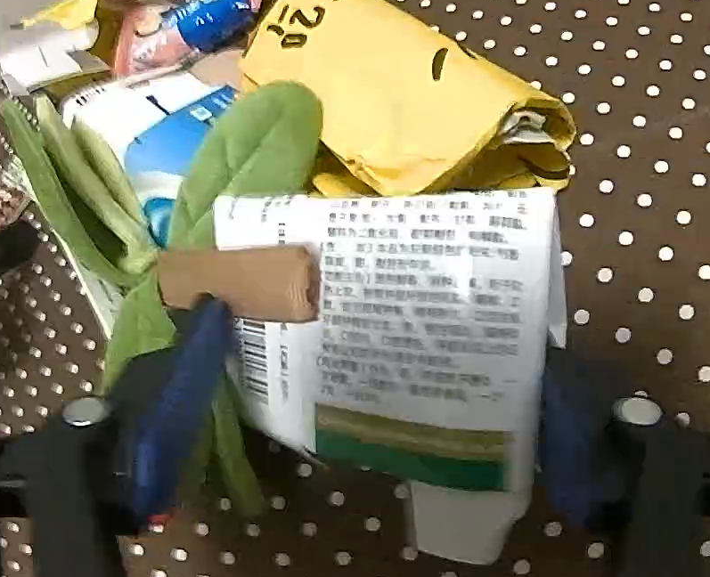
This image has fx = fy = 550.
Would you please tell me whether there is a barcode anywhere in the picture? Yes, there is a barcode in the picture.
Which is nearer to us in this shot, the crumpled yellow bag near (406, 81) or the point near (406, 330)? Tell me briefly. The point near (406, 330) is closer.
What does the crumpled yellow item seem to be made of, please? Paper or thin plastic
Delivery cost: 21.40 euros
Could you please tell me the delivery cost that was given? The delivery cost given is 21.40 euros.
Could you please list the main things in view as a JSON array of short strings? ["yellow package with black markings", "white packet with printed text", "green plant-like leaves", "brown stub", "blue and white package", "gripper fingers", "brown surface with white dots"]
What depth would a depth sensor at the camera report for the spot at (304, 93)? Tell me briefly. The depth is 12.7 cm.
